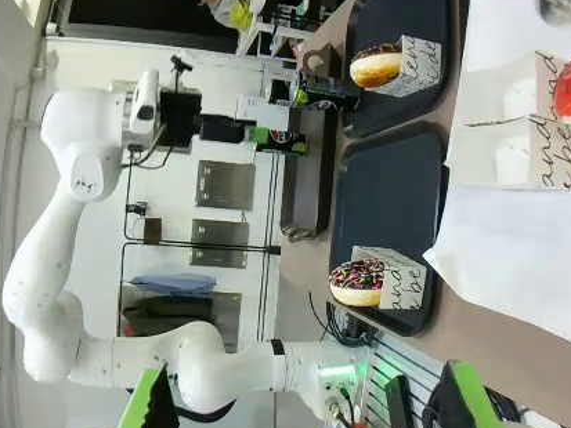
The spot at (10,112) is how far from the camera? 344.8 cm or so.
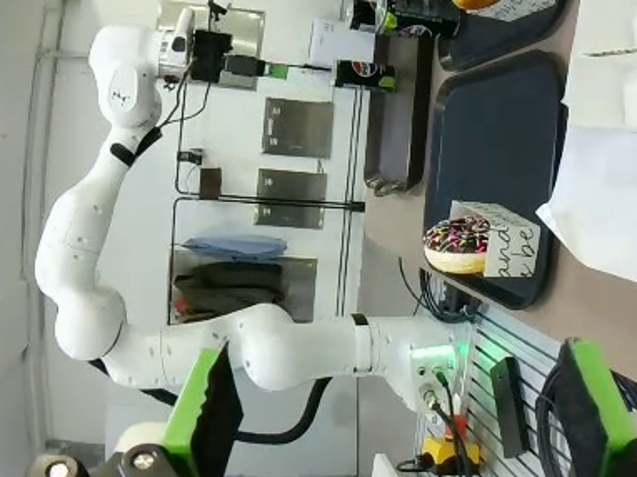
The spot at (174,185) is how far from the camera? 401.2 cm or so.
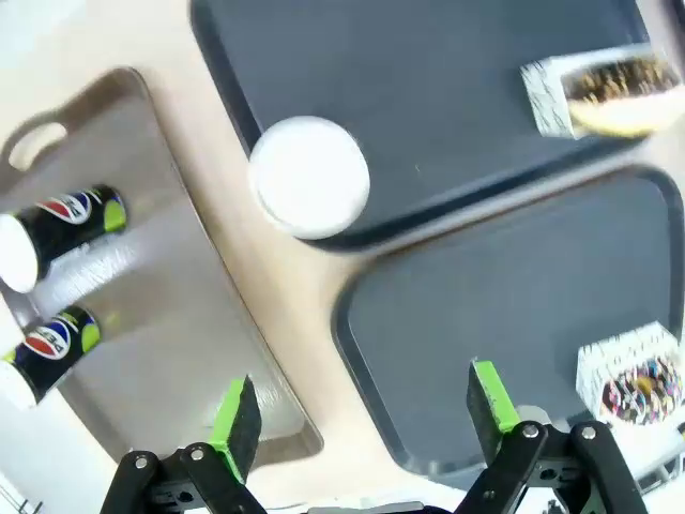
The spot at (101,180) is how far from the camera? 28.4 cm or so.
